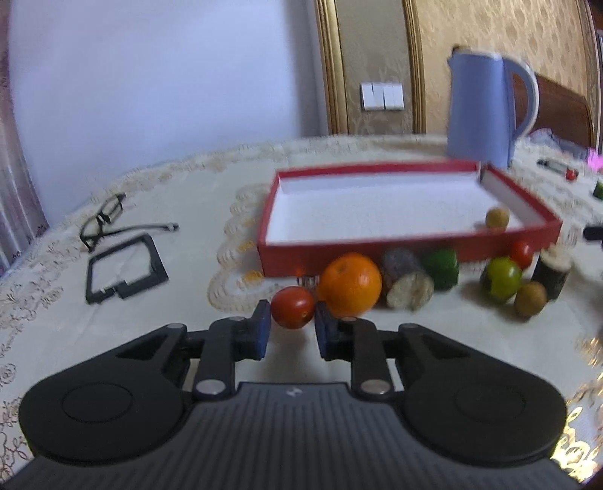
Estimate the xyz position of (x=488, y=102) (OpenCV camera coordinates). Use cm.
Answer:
(36.0, -25.1, 38.0)

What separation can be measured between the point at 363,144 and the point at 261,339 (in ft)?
1.95

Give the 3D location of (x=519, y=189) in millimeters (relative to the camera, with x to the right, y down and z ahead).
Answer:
(292, -63, 272)

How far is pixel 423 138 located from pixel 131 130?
36.95 inches

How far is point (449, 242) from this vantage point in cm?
20.0

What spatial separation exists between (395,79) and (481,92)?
0.58 m

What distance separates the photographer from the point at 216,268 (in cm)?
25.4

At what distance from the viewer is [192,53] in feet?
2.50

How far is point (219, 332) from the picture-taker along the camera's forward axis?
0.09 m

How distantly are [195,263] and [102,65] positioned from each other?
96.0 centimetres

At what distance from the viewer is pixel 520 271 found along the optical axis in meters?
0.16

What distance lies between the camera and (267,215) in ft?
0.87

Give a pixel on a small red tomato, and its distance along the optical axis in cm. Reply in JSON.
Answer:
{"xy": [292, 307], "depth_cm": 14.6}

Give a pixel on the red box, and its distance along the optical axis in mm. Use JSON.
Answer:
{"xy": [377, 251], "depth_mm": 206}

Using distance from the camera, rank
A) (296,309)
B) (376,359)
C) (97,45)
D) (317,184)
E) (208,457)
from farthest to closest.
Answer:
(97,45) > (317,184) > (296,309) > (376,359) > (208,457)

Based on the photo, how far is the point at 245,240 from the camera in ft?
0.96

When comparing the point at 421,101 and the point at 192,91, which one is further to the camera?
the point at 421,101

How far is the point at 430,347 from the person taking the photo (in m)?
0.08

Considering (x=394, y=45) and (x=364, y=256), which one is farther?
(x=394, y=45)
